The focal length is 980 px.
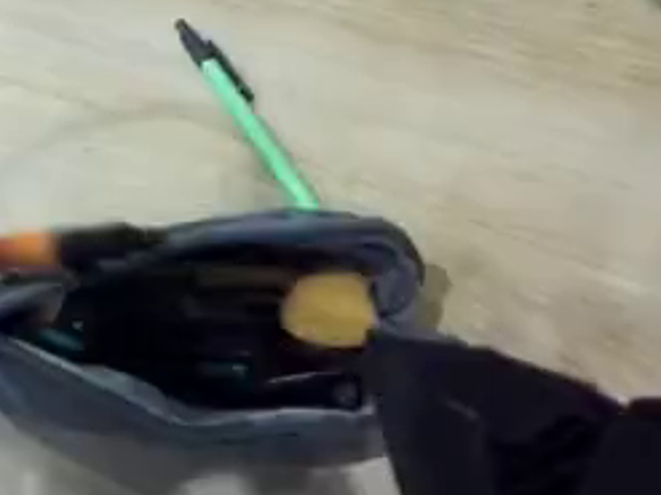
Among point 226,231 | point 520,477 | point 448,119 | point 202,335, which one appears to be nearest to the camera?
point 520,477

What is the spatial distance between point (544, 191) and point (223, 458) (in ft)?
0.64

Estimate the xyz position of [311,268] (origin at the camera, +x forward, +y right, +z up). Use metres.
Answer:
(0.455, -0.009, -0.010)

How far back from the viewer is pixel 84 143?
20.89 inches

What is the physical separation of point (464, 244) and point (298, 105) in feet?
0.37

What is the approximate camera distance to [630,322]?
461 mm

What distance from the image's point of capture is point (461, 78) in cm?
50.8

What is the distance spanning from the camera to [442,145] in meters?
0.50

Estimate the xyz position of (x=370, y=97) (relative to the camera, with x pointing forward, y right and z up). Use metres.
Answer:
(0.512, 0.019, 0.076)

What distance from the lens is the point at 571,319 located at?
18.30 inches

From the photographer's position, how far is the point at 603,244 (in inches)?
18.62

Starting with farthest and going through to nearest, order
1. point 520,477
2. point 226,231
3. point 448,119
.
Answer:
point 448,119
point 226,231
point 520,477

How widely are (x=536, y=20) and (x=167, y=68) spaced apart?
0.19m

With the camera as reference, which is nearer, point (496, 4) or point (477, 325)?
point (477, 325)

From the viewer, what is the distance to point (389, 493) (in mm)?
452

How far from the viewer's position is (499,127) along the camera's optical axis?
1.632 feet

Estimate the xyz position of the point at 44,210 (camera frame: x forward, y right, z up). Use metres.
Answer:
(0.523, -0.157, 0.021)

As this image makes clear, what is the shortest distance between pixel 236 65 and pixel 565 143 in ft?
0.56

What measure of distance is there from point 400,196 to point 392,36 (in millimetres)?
88

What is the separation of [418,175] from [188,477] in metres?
0.18

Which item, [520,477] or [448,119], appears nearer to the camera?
[520,477]

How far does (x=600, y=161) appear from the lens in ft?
1.59

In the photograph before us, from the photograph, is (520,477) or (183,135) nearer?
(520,477)
